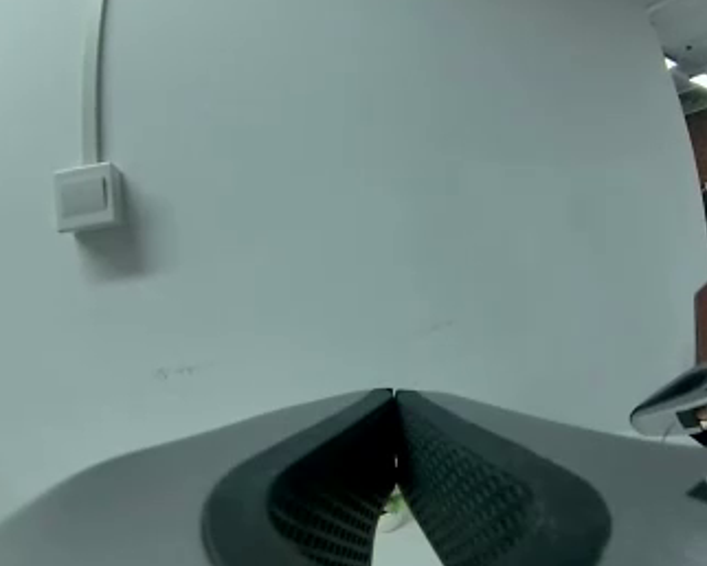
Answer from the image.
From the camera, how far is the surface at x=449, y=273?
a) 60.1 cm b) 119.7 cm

a

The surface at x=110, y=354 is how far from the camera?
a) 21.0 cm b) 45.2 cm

b

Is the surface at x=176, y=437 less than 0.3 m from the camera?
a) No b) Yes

a

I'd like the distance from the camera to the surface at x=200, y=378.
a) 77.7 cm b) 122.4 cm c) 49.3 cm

c

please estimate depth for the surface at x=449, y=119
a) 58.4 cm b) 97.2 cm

a

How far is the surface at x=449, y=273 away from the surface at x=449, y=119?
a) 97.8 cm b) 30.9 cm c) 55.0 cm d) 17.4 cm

b

